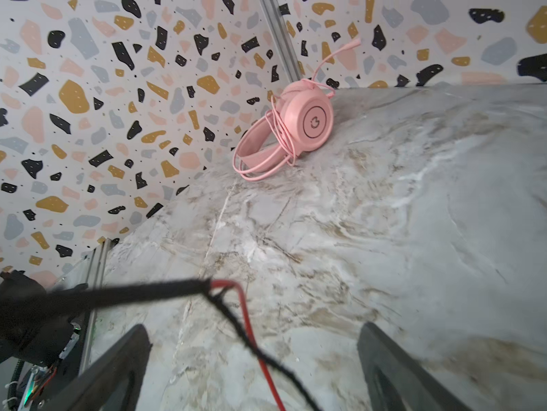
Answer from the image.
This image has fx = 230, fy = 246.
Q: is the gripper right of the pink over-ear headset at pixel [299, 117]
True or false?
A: False.
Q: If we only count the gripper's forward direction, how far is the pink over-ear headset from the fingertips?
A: Looks like 34.8 cm.
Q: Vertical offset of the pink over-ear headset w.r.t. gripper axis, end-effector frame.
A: Moving 3.2 cm up aligns it.
